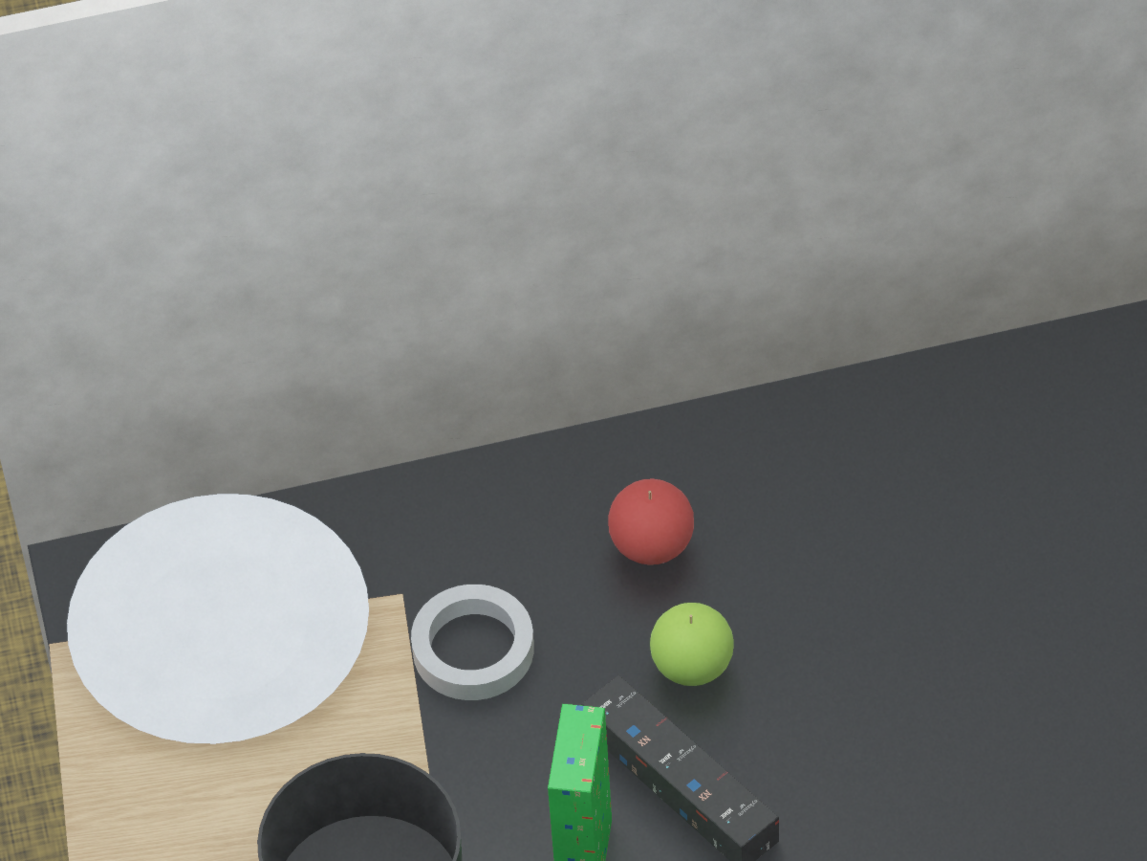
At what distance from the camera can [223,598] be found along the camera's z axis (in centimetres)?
405.4

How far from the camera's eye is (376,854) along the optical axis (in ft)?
12.753

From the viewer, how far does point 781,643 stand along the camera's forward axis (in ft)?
13.144

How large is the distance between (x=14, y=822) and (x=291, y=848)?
3.862ft

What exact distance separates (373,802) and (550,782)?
0.762 ft

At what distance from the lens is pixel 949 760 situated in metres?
3.927

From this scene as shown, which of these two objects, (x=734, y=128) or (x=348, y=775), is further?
(x=734, y=128)

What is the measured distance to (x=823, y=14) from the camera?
4107mm

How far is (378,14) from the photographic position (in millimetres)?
3966

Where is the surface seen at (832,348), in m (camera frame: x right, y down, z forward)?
(0.256, -0.081, 4.504)

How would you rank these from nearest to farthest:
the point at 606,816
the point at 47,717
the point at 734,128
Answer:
the point at 606,816 < the point at 734,128 < the point at 47,717

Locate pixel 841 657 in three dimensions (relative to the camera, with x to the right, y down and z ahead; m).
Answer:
(0.235, 0.199, 3.995)

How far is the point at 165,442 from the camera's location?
14.324ft

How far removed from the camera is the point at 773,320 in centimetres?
444.6

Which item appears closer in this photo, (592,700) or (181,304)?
(592,700)

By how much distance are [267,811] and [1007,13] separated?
1023 millimetres

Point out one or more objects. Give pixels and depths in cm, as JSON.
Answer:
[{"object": "box", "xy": [580, 786], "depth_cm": 371.7}]

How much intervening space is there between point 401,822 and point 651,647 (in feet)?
0.875
